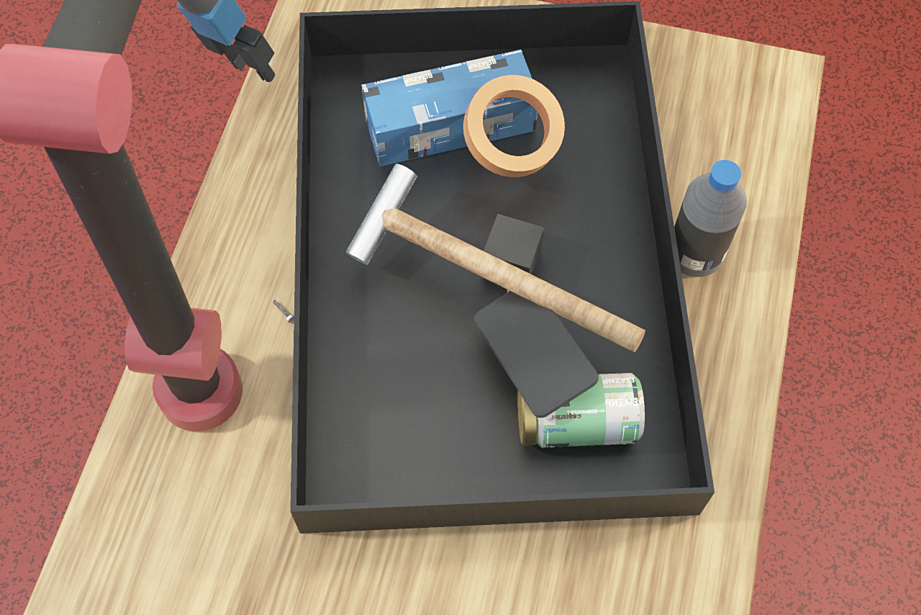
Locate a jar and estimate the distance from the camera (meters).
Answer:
[590, 416], 1.124 meters

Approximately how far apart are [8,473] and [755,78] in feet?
4.828

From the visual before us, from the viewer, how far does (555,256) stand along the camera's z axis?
1280 mm

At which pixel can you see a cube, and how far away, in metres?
(515,243), 1.227 metres

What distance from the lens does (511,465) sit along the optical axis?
1.170 metres

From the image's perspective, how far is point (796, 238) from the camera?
1295 millimetres

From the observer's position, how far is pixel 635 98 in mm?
1374

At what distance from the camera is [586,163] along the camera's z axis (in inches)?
52.57

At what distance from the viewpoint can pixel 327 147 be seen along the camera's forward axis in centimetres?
134.4

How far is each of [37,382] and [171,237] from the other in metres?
0.382

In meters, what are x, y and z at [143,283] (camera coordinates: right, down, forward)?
(-0.262, -0.020, 0.948)

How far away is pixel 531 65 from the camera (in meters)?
1.399

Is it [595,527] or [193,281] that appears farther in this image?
[193,281]

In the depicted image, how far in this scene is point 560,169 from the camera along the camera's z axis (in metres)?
1.332

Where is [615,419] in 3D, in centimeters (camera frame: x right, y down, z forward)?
(15.2, 11.0, 112.5)

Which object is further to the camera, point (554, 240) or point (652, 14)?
point (652, 14)

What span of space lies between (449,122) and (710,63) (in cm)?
35.0

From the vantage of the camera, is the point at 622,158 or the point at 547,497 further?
the point at 622,158

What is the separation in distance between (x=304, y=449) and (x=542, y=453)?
0.242 m
